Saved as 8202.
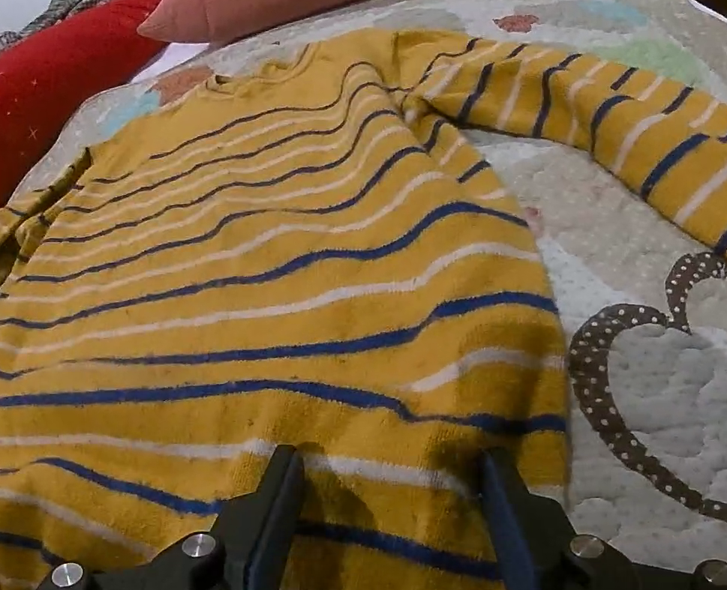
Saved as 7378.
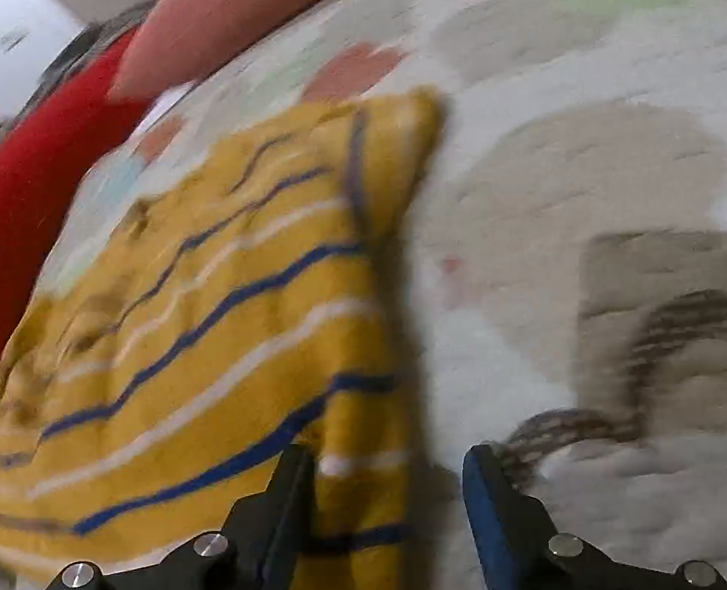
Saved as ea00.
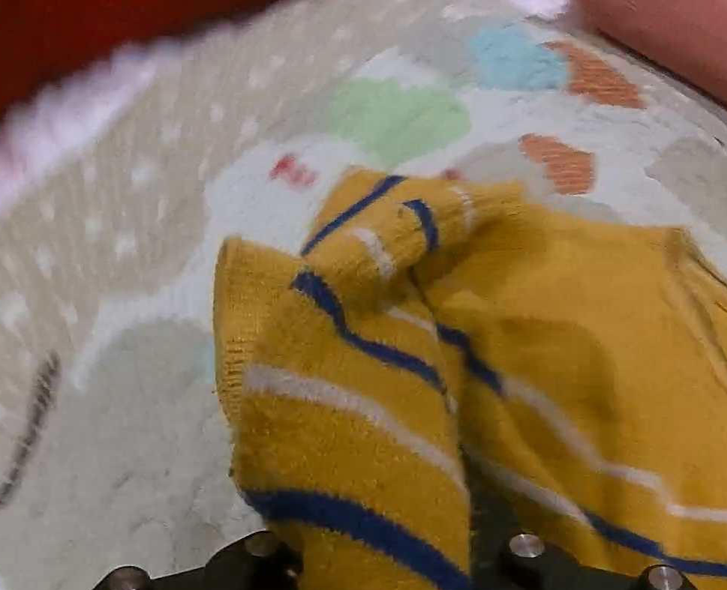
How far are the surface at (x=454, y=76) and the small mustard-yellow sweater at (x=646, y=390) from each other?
9.7 inches
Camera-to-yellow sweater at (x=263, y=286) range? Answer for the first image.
7.8 inches
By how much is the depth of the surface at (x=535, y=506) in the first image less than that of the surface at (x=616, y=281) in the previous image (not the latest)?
1.1 inches
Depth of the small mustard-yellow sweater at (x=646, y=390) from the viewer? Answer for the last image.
5.8 inches
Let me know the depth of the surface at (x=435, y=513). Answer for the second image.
4.2 inches
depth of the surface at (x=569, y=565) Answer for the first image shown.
2.6 inches
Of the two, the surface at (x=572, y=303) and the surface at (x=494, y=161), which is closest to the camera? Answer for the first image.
the surface at (x=572, y=303)
